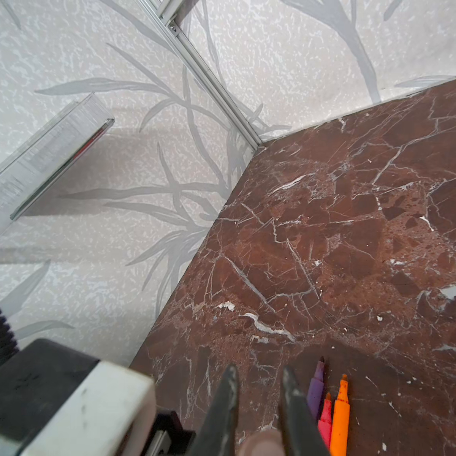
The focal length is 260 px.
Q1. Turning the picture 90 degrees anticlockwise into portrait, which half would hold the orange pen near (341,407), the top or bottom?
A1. top

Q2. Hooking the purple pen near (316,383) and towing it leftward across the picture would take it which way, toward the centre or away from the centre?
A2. toward the centre

